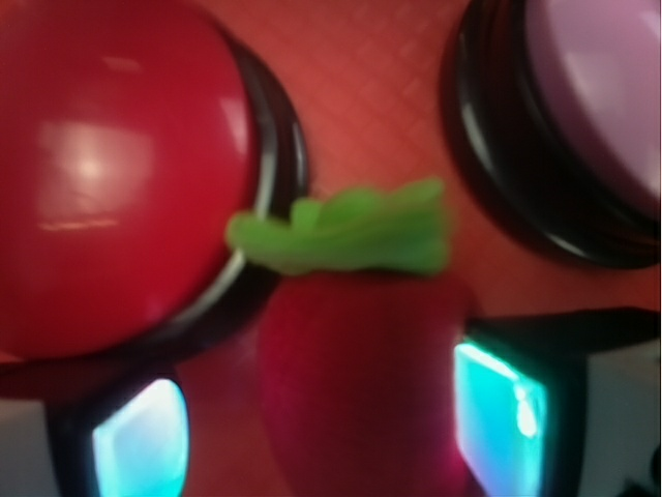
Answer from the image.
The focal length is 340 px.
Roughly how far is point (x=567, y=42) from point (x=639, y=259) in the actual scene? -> About 6.1 centimetres.
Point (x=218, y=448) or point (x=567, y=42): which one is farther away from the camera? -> Point (x=218, y=448).
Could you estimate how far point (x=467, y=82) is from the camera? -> About 7.9 centimetres.
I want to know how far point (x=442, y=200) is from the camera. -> About 9.6 centimetres.
